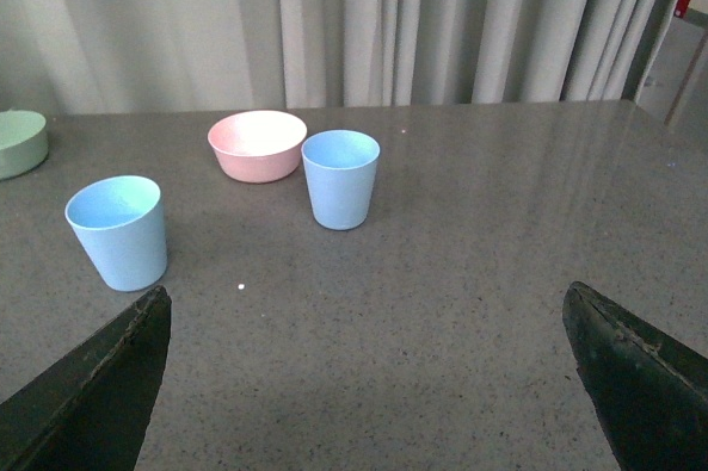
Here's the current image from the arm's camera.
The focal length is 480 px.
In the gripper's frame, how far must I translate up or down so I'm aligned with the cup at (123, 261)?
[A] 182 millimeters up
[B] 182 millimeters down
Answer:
B
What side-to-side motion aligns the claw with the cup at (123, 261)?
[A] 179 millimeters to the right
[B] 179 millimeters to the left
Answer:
B
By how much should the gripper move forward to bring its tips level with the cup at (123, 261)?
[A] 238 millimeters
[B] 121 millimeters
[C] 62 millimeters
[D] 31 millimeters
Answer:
A
